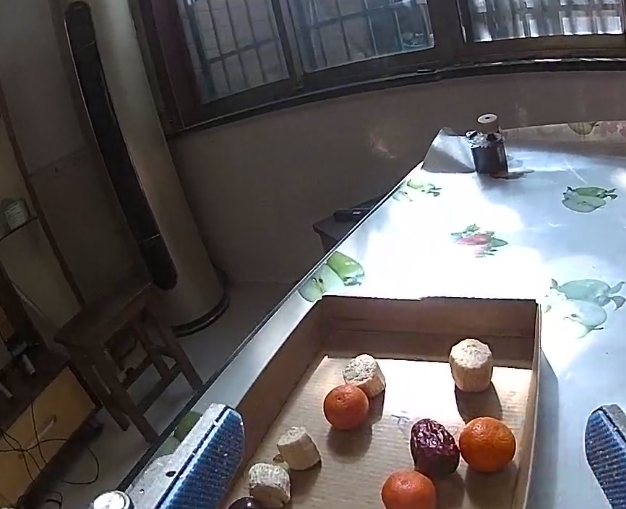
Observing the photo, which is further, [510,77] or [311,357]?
[510,77]

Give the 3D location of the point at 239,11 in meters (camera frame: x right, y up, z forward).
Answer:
(-0.380, 1.076, 1.769)

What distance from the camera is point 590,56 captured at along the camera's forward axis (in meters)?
1.086

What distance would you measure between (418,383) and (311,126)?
1.459 m

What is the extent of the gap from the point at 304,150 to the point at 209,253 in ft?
2.905

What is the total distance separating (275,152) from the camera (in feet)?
5.946

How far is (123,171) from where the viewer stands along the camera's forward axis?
1.770 meters

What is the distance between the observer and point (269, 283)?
2.221 meters

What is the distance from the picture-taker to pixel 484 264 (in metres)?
0.459

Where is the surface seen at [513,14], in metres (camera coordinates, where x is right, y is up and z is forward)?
(0.621, 0.828, 1.226)

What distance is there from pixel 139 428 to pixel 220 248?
1.054 m

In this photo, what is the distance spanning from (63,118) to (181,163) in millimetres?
655

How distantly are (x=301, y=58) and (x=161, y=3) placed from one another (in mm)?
824

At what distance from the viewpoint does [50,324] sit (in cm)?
171.0

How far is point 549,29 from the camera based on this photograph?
118.6 cm

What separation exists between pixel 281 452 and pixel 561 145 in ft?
2.209

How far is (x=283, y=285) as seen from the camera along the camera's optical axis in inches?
85.79

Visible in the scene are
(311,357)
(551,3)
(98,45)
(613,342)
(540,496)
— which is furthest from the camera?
(98,45)

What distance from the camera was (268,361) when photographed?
1.186 ft

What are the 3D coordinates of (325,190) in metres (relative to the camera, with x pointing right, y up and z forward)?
(0.047, 0.255, 1.772)

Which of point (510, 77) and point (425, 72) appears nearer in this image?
point (510, 77)

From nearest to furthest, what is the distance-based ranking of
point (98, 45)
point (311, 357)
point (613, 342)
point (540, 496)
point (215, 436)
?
point (215, 436), point (540, 496), point (613, 342), point (311, 357), point (98, 45)

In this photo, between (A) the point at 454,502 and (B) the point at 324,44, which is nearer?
(A) the point at 454,502
